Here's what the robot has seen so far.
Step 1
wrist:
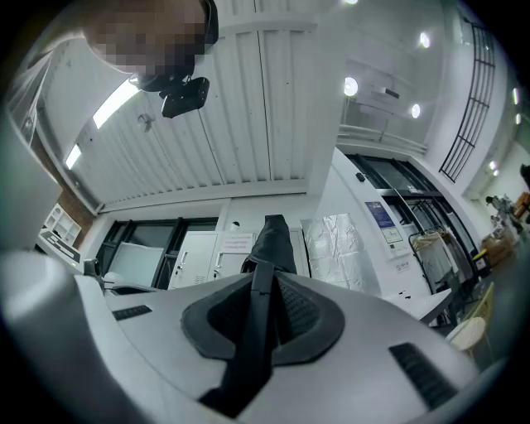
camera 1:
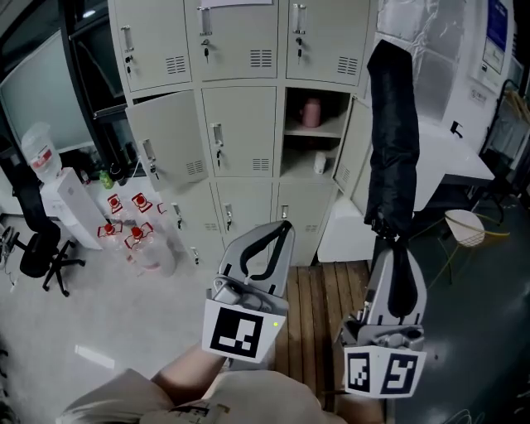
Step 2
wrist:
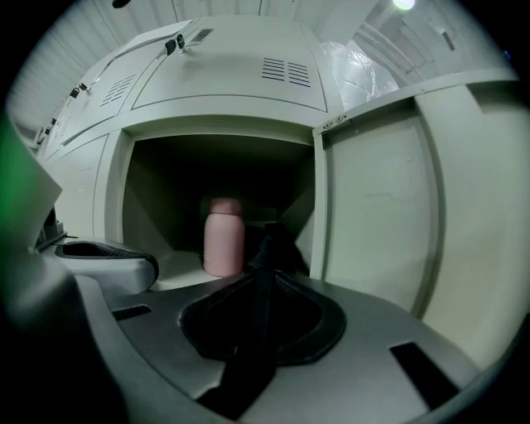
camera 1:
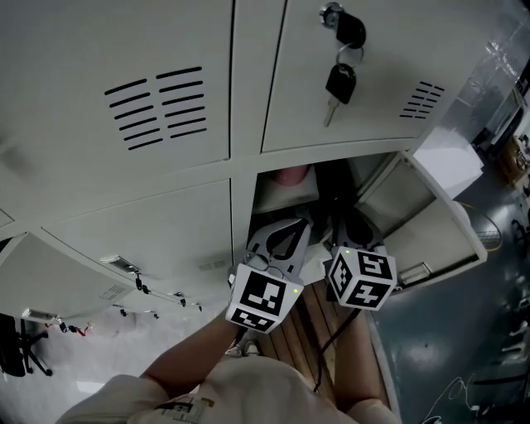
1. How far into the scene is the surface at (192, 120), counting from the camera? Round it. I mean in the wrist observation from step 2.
0.1 meters
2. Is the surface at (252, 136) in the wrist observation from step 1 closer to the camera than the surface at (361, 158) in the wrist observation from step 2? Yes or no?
no
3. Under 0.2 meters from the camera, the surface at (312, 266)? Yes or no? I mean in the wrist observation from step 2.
yes
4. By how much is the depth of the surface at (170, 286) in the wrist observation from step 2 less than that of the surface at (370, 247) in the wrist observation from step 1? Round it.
0.9 meters
